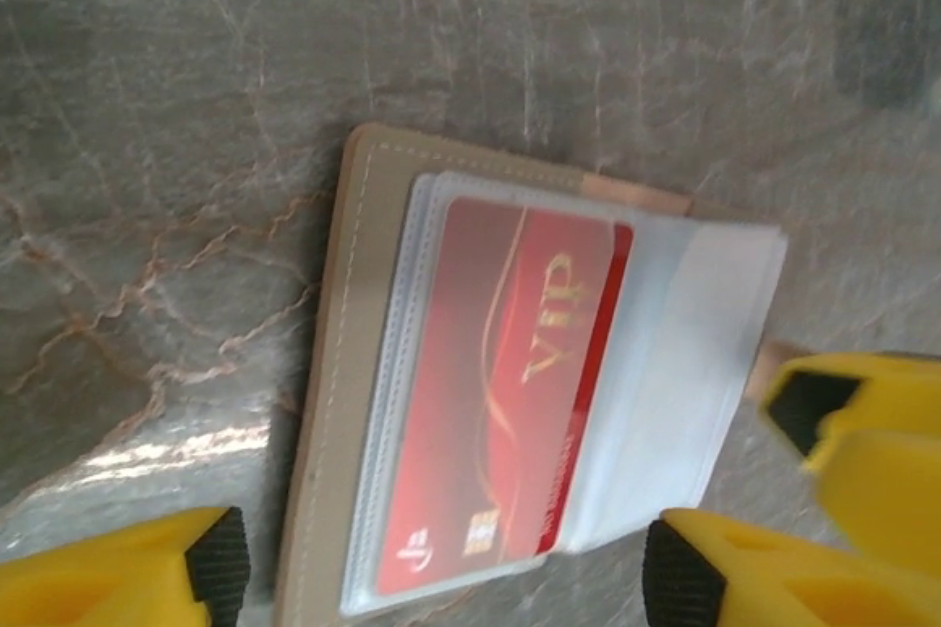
**Question:** What's your best estimate of how long the red VIP card is? [centimetres] Just the number.
**Answer:** 8.5

